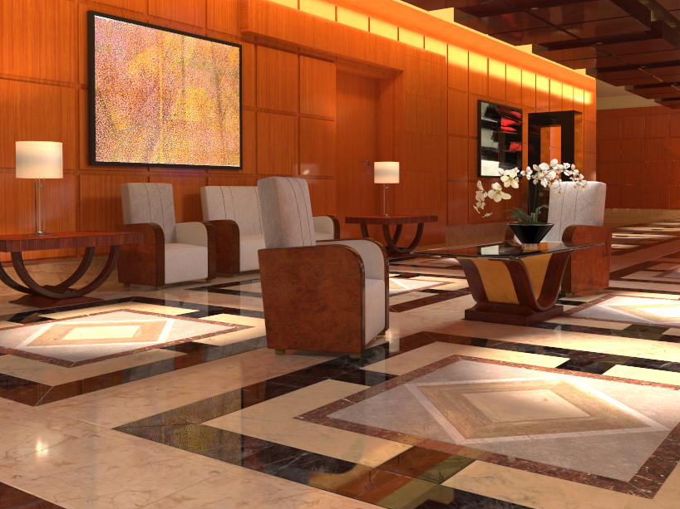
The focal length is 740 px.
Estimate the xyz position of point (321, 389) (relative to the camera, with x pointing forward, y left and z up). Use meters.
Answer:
(3.34, 0.08, -0.60)

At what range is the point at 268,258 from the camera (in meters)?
3.94

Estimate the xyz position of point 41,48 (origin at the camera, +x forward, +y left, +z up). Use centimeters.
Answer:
(657, 265, 184)

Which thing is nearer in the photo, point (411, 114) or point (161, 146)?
point (161, 146)

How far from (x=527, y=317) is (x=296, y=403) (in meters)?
2.17

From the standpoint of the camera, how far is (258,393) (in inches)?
129

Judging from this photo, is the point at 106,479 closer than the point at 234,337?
Yes

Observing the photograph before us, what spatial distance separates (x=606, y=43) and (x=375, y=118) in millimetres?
4036

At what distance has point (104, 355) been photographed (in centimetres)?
407

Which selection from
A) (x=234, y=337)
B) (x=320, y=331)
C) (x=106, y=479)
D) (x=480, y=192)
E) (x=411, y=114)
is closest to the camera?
(x=106, y=479)

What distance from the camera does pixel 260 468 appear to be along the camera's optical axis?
2409mm

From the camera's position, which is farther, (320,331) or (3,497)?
(320,331)

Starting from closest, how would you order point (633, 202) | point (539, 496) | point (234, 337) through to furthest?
1. point (539, 496)
2. point (234, 337)
3. point (633, 202)

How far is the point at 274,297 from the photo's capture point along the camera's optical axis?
395 centimetres

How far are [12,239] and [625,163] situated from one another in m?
23.3

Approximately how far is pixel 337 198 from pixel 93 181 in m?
4.36

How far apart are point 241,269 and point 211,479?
539 centimetres

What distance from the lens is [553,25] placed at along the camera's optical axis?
411 inches

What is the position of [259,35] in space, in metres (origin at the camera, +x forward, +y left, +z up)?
(8.64, 0.95, 2.60)

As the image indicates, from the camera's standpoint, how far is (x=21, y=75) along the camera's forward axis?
6438mm

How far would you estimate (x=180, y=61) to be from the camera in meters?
7.75

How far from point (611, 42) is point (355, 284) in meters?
9.66

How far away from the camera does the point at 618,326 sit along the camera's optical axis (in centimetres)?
474
